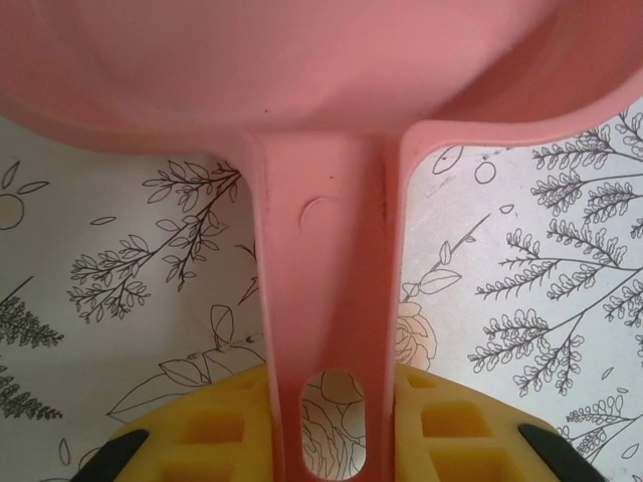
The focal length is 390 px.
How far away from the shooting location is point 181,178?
0.095m

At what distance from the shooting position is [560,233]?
0.364ft

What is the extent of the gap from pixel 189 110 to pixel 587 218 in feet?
0.367

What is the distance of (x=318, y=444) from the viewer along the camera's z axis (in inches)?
4.16

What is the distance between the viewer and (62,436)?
0.096 metres

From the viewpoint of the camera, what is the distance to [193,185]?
0.096 meters

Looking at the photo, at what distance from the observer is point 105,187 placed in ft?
0.305

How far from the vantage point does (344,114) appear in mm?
94

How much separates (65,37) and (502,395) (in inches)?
5.62

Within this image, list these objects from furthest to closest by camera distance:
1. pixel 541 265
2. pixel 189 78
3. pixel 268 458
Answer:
pixel 541 265, pixel 189 78, pixel 268 458

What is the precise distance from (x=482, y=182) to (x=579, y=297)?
46 mm

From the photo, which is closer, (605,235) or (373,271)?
(373,271)

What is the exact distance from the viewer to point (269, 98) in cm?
9.2

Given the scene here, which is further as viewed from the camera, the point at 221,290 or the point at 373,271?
the point at 221,290

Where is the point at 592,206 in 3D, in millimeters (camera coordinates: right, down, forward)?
(77, -10, 112)

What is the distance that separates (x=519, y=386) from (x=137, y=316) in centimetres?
10.7

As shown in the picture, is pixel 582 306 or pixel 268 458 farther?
pixel 582 306

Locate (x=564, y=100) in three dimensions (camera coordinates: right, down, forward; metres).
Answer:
(0.047, -0.027, 0.075)

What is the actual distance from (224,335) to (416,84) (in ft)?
0.258

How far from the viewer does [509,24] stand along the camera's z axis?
9.5 cm

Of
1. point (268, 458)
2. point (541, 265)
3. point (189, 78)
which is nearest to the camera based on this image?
point (268, 458)

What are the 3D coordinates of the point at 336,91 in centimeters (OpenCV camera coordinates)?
(0.3, -3.6, 9.4)

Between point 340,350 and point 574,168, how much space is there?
0.286ft
